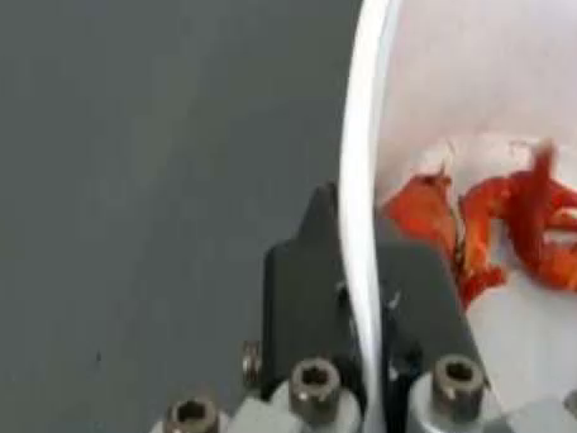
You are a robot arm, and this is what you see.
Query: What distance is the surface at (487, 3) from the camera at?
(A) 201mm
(B) 105mm
(C) 55mm
Result: (A) 201mm
Query: For this image, determine the depth of the surface at (470, 60).
(A) 212mm
(B) 123mm
(C) 72mm
Result: (A) 212mm
Query: In this photo, does the surface at (549, 24) lie less than 400mm from the point the shot was taken from?
(A) No
(B) Yes
Result: (B) Yes
